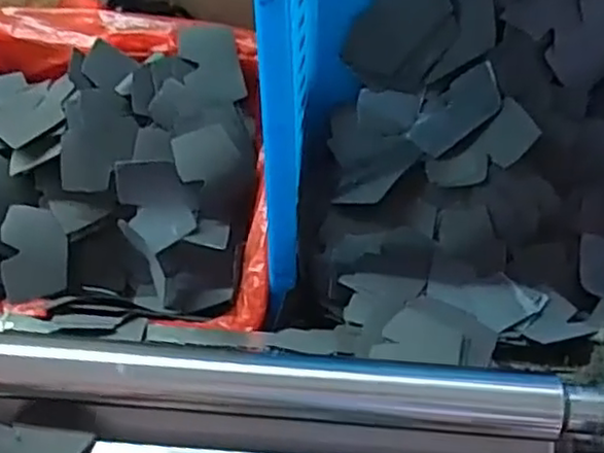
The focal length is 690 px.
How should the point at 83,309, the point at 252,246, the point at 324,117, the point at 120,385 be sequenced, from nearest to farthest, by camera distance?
1. the point at 120,385
2. the point at 83,309
3. the point at 252,246
4. the point at 324,117

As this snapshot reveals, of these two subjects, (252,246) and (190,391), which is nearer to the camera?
(190,391)

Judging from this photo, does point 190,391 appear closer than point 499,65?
Yes

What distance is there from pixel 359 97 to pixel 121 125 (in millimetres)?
219

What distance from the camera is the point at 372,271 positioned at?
0.591 meters

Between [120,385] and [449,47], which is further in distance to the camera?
[449,47]

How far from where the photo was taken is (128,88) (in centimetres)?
59.5

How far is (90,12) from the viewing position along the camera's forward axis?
638 millimetres

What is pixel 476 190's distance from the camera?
1.952ft

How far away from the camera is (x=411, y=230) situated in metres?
0.606

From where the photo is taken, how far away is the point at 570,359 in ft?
1.701

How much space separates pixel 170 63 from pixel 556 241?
0.355m

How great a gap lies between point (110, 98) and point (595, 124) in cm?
40.3

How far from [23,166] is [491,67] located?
0.401 m

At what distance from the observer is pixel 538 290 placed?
0.571 meters

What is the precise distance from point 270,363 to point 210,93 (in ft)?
0.817

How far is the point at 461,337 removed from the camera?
0.508 metres

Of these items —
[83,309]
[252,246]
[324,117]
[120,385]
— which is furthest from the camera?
[324,117]

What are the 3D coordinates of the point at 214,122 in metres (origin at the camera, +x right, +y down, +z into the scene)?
(-0.076, -0.089, 0.604)

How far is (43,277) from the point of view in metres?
0.586

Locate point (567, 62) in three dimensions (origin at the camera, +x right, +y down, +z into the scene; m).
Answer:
(0.223, -0.137, 0.619)

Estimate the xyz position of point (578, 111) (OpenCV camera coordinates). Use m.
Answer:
(0.227, -0.093, 0.602)

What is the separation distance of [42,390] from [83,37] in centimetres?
34.2
